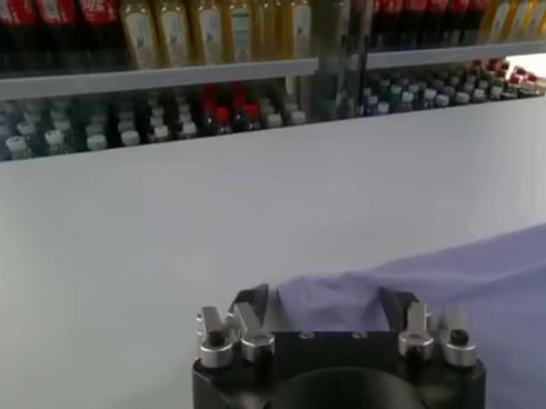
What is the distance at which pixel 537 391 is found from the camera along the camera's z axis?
0.585 ft

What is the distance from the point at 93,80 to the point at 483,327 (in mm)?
850

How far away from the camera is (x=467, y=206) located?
0.31 metres

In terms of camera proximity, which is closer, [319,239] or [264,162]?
[319,239]

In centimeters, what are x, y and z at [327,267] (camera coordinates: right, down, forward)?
(3.8, 4.4, 25.3)

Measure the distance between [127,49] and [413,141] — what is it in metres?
0.69

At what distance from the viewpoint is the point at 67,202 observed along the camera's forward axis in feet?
1.04

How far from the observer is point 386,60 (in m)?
0.97

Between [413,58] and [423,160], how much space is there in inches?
29.76

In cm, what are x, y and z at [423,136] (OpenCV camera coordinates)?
(17.5, -8.0, 41.4)

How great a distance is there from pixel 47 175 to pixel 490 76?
1.36m

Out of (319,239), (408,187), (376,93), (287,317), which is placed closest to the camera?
(287,317)

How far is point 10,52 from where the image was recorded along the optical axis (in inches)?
30.44

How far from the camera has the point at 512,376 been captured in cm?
18.5

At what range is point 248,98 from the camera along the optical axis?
106.5 centimetres

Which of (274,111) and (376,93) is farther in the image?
(376,93)

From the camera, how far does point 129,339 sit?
0.21m

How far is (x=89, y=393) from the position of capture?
0.621ft

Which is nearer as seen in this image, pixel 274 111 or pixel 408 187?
pixel 408 187

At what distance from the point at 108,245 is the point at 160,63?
0.68 metres

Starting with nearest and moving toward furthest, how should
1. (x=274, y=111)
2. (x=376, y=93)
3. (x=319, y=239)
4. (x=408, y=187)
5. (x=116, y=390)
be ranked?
(x=116, y=390), (x=319, y=239), (x=408, y=187), (x=274, y=111), (x=376, y=93)

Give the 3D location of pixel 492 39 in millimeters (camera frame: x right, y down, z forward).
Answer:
(661, -498, 1055)

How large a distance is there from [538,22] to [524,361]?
1.28 metres
